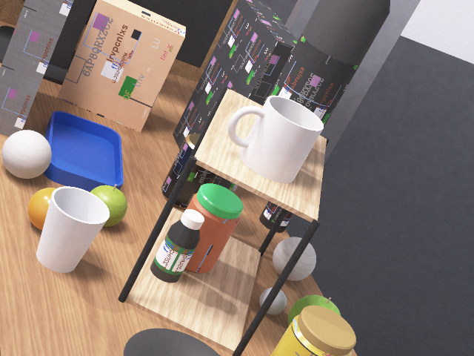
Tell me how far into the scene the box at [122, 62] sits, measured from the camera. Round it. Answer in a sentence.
In this image, the depth of the box at [122, 62] is roughly 1.5 metres.
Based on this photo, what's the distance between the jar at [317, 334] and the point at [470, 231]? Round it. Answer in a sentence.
The straight-line distance between the jar at [317, 334] and the point at [470, 231] is 2.9 metres.
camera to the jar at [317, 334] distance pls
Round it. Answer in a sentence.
Measured from the camera, the jar at [317, 334] is 1.0 metres away.
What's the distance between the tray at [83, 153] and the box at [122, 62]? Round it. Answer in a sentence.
In the real scene, the tray at [83, 153] and the box at [122, 62] are separated by 0.2 metres, point to point.
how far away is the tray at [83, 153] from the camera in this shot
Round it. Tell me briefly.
The depth at the tray at [83, 153] is 1.4 metres.
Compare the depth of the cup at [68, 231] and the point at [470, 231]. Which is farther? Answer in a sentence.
Of the two, the cup at [68, 231] and the point at [470, 231], the farther is the point at [470, 231].
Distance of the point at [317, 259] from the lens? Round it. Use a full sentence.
The distance between the camera and the point at [317, 259] comes out to 2.9 metres.
